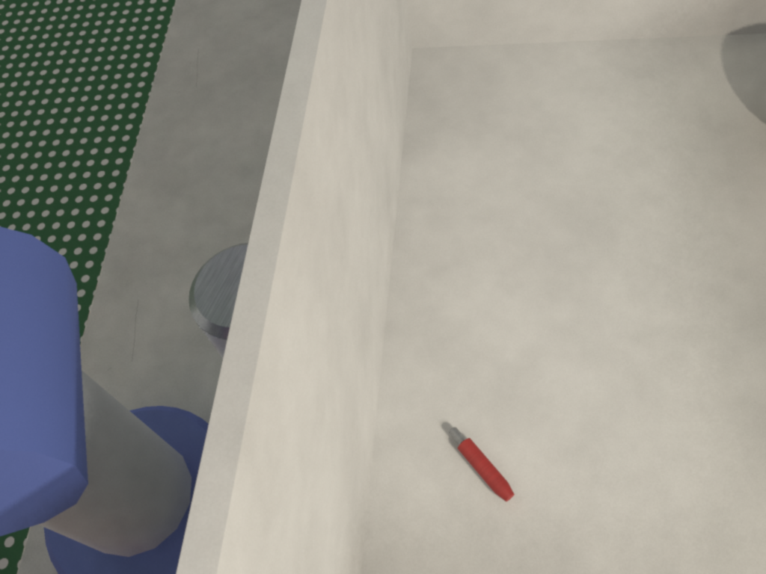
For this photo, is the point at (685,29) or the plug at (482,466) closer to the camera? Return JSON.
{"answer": "plug at (482,466)"}
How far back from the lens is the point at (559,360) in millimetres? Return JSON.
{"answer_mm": 439}
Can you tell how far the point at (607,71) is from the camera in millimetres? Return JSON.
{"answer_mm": 554}
